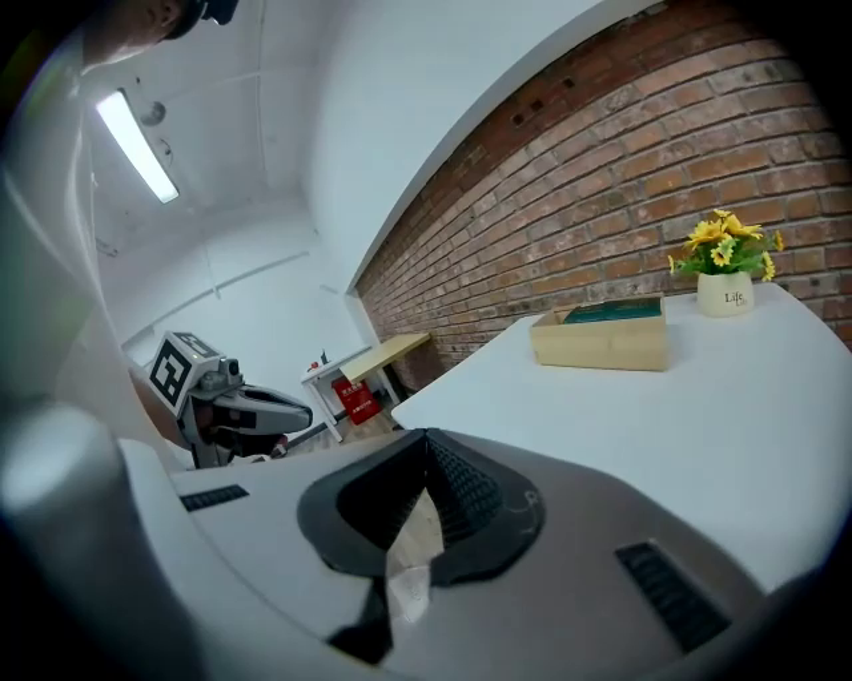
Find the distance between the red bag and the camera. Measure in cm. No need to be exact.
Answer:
211 centimetres.
